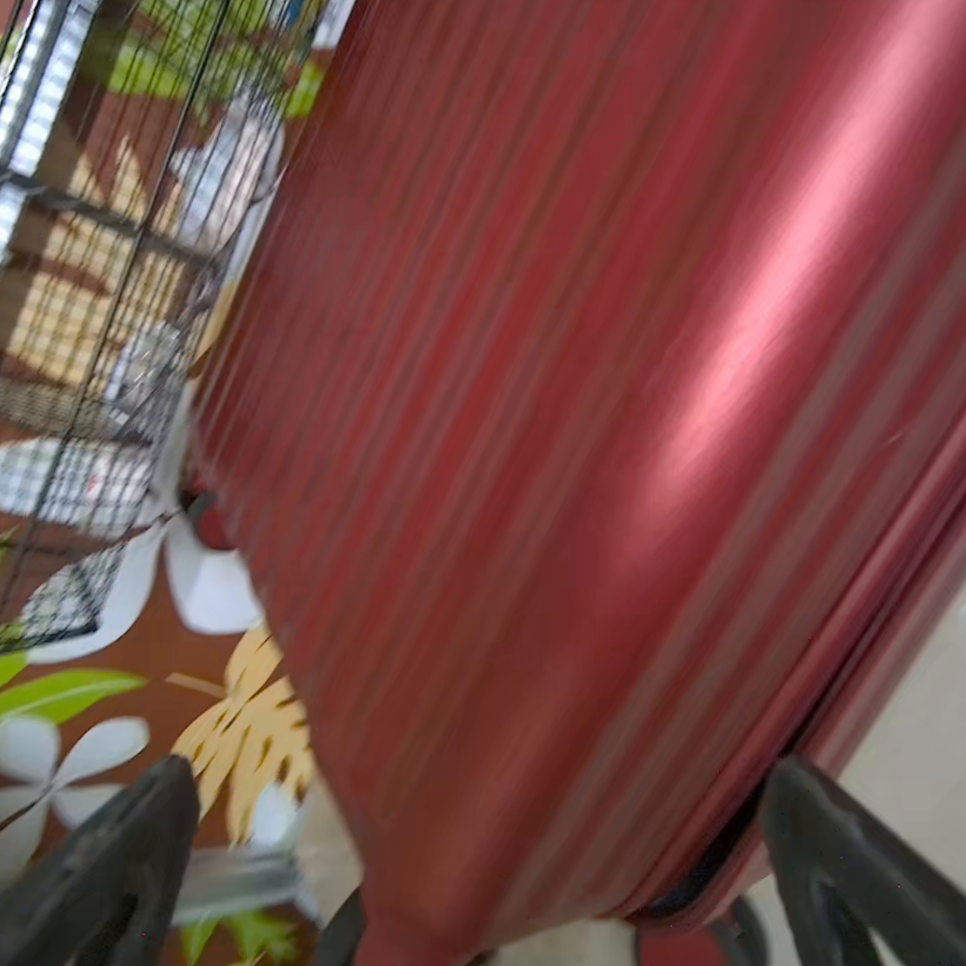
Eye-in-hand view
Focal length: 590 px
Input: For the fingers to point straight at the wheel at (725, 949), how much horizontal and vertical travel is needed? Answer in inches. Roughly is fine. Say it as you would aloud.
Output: Right five inches, down nine inches.
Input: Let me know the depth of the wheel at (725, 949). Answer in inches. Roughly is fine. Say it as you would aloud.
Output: Eleven inches.
